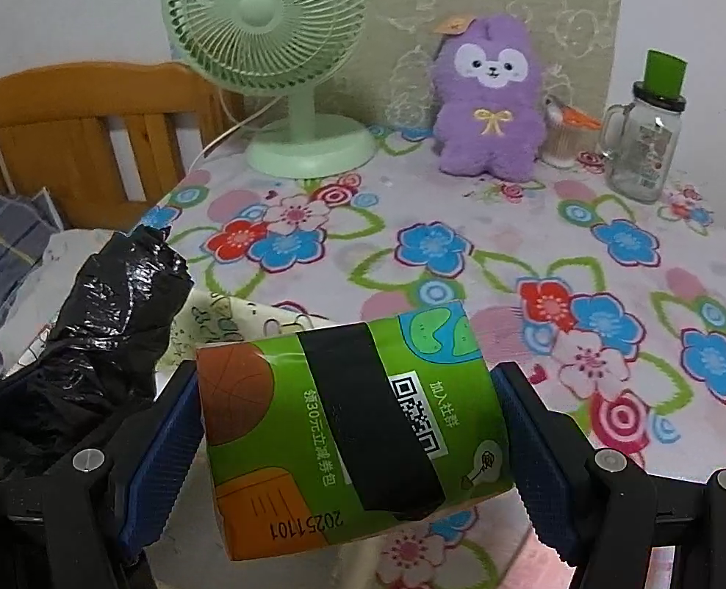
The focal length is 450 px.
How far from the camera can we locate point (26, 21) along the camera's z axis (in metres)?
0.58

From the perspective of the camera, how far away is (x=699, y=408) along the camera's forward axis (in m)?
0.27

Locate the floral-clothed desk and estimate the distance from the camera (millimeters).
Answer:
[611, 262], 402 millimeters

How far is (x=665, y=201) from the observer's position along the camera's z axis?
0.49 metres

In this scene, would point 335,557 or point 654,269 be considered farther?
point 654,269

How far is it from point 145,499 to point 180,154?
0.78 meters

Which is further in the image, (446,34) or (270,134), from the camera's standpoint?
(270,134)

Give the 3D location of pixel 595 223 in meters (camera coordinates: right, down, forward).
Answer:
(0.258, -0.073, 0.450)

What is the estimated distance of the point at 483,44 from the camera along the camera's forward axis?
0.48m

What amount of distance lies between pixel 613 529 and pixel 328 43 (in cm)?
44.6

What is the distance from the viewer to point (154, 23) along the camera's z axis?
0.57 m

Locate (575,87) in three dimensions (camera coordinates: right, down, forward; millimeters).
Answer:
(308, -287, 546)

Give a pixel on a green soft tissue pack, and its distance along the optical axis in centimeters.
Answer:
[353,424], 10.0 centimeters

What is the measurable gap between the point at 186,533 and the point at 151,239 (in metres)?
0.17

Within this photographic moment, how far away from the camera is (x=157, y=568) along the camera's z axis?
0.653ft

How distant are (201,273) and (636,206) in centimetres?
50.3

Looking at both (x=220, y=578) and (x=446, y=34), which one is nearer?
(x=220, y=578)

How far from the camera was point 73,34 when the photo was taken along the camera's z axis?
595 millimetres

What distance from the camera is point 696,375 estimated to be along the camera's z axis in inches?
11.55
